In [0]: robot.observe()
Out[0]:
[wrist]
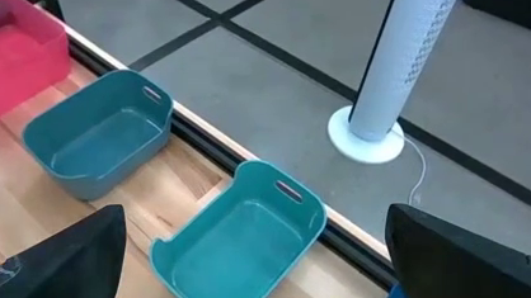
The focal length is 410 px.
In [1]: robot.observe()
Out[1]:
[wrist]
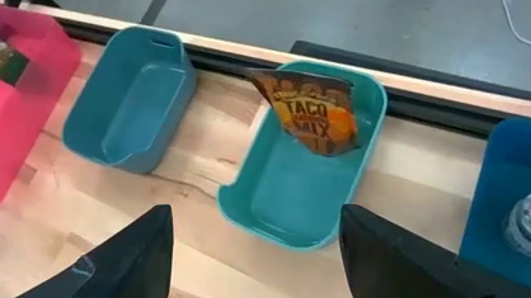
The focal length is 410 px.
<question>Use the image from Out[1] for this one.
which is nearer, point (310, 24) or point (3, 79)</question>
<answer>Point (3, 79) is in front.</answer>
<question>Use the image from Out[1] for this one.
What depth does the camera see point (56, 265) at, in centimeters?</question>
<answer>43.6 cm from the camera.</answer>
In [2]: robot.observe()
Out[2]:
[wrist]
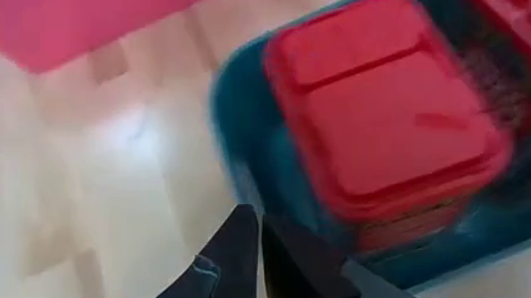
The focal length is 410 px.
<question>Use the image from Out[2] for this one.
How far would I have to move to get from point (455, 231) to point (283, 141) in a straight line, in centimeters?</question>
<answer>Looks like 8.1 cm.</answer>
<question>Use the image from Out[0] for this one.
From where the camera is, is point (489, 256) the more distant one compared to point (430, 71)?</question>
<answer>No</answer>
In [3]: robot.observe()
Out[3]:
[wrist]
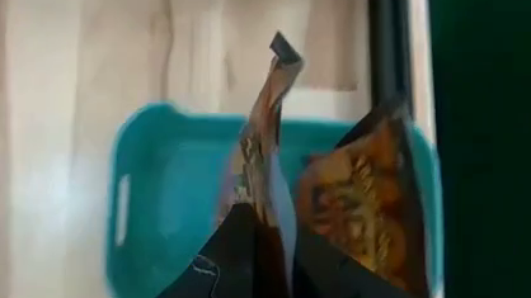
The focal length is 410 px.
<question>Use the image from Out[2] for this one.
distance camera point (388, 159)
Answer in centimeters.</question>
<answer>It's about 10.8 cm away.</answer>
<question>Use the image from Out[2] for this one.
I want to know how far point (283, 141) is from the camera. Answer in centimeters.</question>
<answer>20.0 cm or so.</answer>
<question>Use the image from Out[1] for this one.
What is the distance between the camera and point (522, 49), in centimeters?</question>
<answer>Approximately 126.6 cm.</answer>
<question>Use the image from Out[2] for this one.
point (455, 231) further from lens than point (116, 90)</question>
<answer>No</answer>
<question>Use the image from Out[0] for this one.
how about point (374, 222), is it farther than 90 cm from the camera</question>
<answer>Yes</answer>
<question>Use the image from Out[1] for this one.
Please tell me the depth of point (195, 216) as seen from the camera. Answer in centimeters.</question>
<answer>About 41.0 cm from the camera.</answer>
